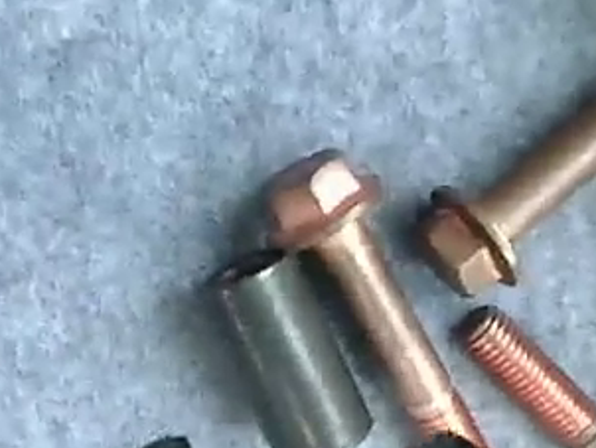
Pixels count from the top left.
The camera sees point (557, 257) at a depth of 176 millimeters.
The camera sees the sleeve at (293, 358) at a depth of 151 millimeters.
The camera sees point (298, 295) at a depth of 151 millimeters.
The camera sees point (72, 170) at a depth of 157 millimeters.
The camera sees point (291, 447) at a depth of 155 millimeters.
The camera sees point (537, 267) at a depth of 176 millimeters.
